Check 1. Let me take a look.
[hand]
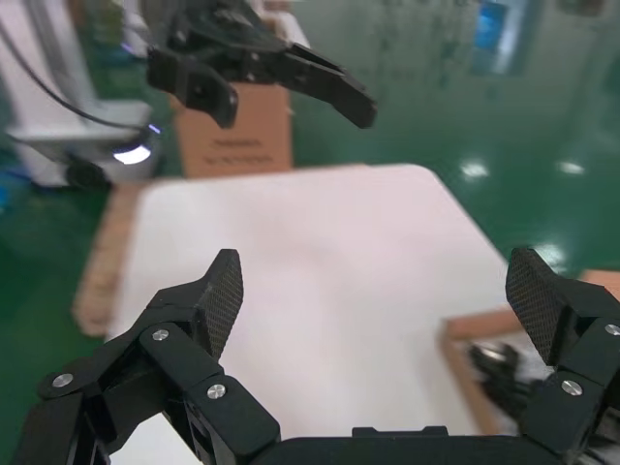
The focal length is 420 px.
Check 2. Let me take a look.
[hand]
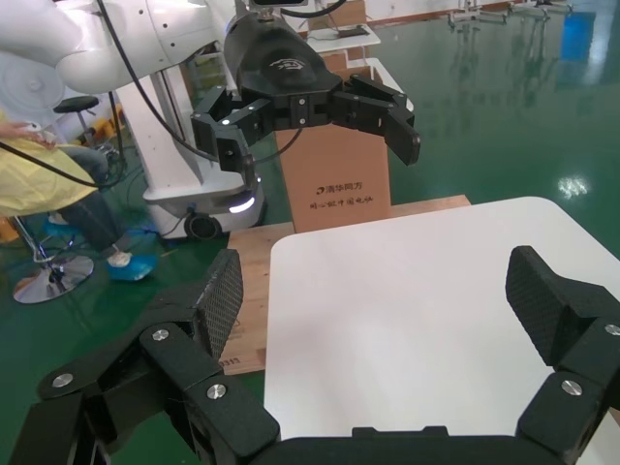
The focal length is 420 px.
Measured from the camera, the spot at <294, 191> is 1118 mm away.
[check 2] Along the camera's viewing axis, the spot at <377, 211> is 1154 mm out.
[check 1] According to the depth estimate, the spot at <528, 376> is 477 mm from the camera.
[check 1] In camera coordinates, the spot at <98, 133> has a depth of 1249 mm.
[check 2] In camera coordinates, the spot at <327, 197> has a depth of 1128 mm.
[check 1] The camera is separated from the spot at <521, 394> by 456 mm.
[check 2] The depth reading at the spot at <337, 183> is 1103 mm.
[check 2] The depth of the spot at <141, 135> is 1277 mm.
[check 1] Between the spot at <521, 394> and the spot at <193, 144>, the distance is 905 mm.
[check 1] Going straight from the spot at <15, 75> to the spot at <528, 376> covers 1313 mm.
